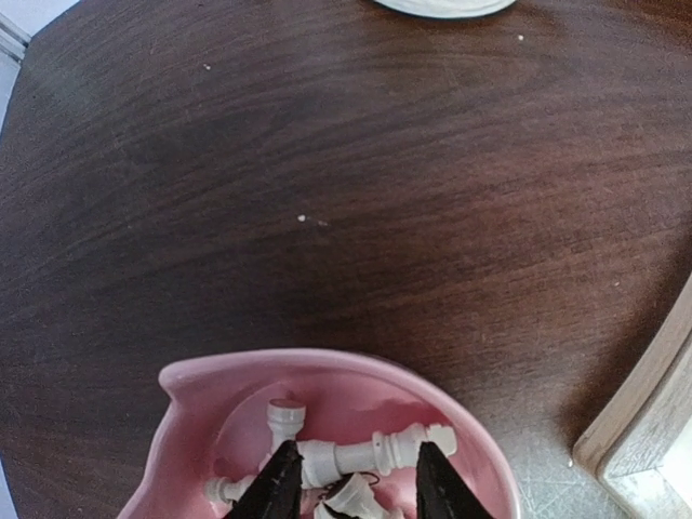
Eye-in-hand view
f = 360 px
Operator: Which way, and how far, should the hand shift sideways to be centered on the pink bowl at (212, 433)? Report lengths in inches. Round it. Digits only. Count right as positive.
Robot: -2
